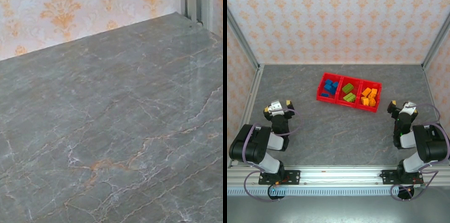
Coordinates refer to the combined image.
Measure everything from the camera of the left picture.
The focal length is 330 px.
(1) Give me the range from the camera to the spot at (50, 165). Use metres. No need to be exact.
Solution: about 0.27 metres
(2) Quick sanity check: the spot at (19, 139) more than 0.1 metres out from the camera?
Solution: yes
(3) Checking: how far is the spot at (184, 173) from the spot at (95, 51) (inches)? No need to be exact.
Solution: about 10 inches
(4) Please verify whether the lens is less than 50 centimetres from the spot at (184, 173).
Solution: yes
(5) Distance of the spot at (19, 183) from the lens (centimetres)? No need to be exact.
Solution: about 26 centimetres
